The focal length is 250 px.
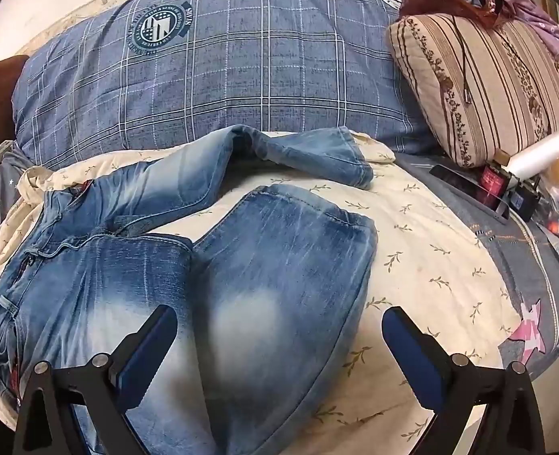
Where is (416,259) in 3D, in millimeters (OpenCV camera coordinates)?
(142, 32, 227)

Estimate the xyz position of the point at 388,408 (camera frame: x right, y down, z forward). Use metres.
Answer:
(0.075, 0.122, 0.123)

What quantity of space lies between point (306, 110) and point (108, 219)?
37.9cm

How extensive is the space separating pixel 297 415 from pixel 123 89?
1.927 feet

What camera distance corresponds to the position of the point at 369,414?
0.12 meters

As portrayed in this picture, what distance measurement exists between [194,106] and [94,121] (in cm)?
24.1

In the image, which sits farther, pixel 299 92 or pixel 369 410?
pixel 299 92

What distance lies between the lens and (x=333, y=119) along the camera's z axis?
0.43 m

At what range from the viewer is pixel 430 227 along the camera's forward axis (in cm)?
26.4

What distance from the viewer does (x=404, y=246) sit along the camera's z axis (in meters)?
0.24

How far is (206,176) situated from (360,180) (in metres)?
0.20

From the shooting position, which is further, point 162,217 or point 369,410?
point 162,217

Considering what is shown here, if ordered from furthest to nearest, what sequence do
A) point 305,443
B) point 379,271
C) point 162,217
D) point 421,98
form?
point 421,98, point 162,217, point 379,271, point 305,443

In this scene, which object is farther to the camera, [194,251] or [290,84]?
[290,84]

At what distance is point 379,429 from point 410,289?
0.421ft

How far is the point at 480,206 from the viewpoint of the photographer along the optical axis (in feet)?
0.99

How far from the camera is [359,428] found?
0.12 m

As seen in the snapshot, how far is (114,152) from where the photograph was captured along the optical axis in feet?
1.42

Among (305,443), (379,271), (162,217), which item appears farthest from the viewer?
(162,217)

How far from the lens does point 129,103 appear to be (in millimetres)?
397

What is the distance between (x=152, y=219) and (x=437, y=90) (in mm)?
480

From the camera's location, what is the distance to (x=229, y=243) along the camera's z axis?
0.24 metres

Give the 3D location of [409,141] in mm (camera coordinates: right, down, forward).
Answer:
(271, -180, 443)
